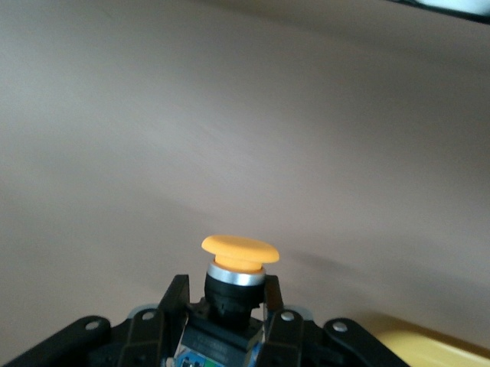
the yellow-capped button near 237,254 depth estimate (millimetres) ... 140
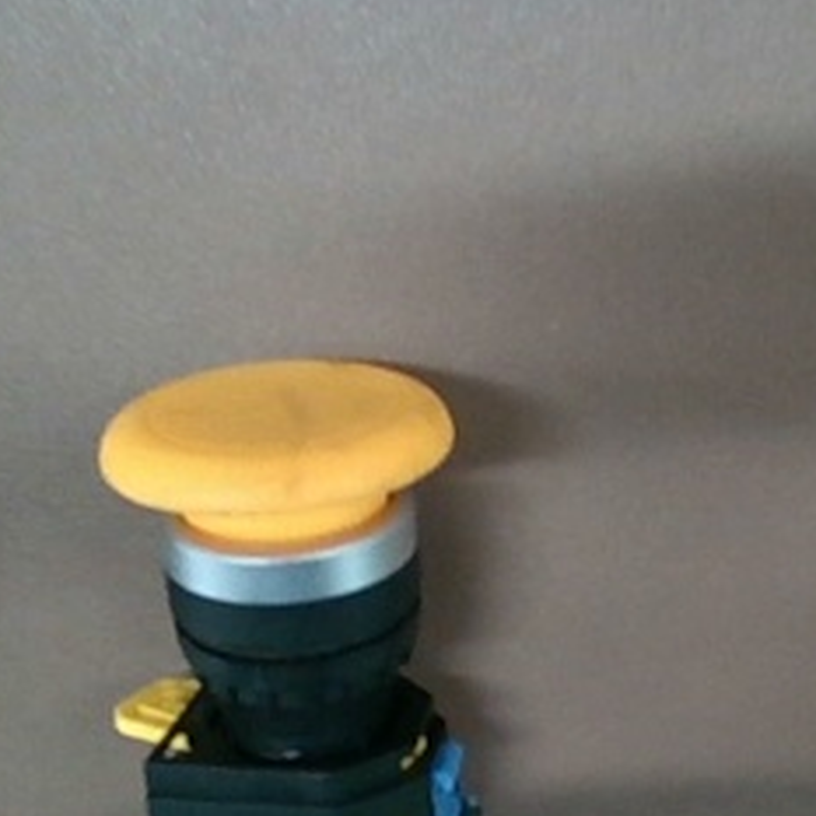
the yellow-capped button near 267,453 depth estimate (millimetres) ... 145
